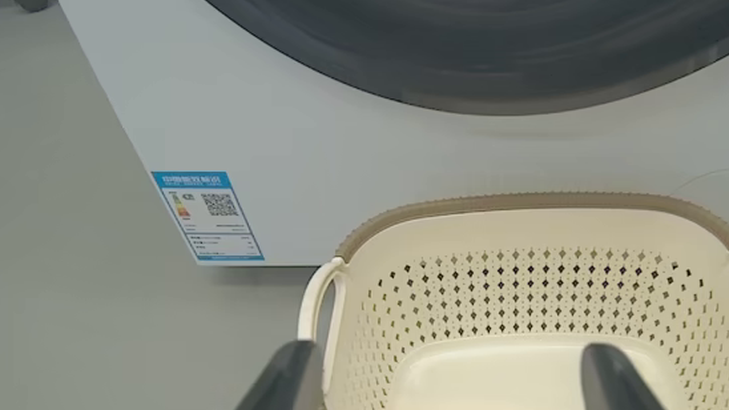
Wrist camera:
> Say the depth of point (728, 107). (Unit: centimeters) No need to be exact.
Roughly 44 centimeters.
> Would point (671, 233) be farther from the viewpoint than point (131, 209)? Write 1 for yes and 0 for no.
0
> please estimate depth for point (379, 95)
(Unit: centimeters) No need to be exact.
Roughly 44 centimeters.
